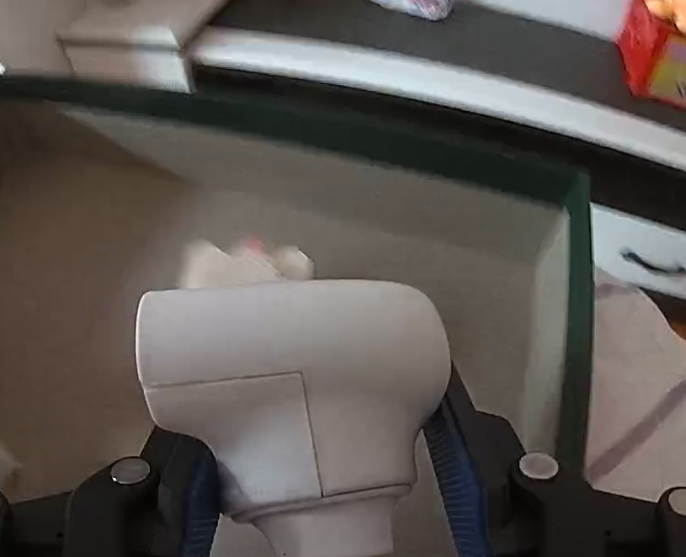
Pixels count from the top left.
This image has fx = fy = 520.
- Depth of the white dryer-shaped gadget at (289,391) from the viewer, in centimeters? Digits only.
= 8.5
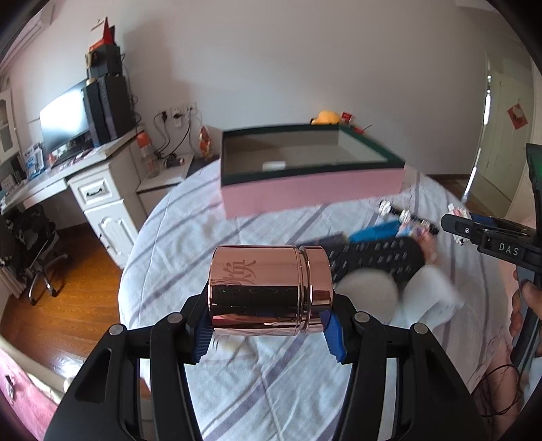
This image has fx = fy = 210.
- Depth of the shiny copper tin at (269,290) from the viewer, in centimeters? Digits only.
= 7.7
